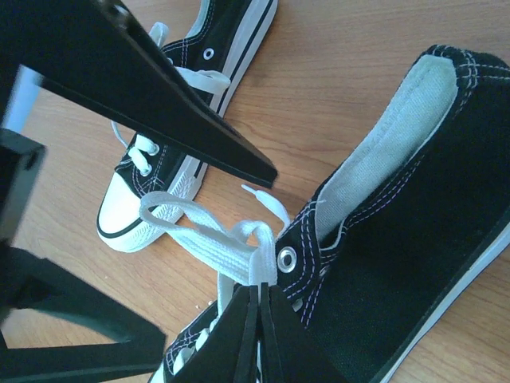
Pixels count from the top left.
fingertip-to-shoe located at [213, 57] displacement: 36 mm left, 60 mm up and 184 mm forward.
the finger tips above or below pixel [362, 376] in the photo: Above.
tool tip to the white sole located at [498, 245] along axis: 26 mm.
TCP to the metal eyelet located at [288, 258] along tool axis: 27 mm.
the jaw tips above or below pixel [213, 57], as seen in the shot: Below.
